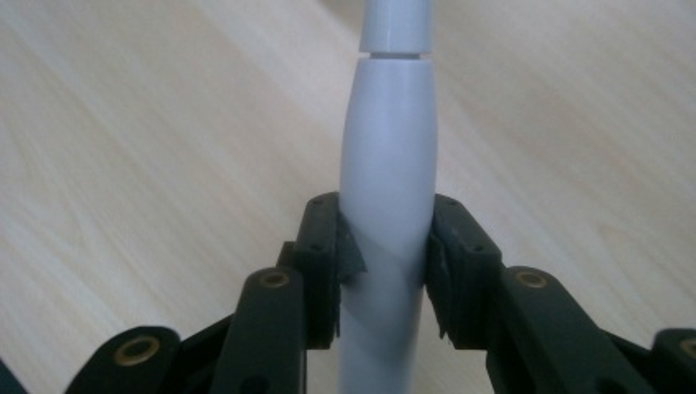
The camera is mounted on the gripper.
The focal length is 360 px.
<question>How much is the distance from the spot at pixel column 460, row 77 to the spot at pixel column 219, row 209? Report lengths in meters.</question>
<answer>Looks like 0.143 m.</answer>
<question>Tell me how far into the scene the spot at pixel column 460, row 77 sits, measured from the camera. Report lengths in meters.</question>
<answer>0.187 m or so.</answer>
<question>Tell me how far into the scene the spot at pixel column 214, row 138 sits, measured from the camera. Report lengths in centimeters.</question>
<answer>The depth is 18.6 cm.</answer>
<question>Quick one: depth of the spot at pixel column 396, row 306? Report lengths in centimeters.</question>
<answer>Roughly 9.2 cm from the viewpoint.</answer>
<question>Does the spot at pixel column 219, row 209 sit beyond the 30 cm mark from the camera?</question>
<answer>no</answer>
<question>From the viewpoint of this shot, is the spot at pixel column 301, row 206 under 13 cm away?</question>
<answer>no</answer>
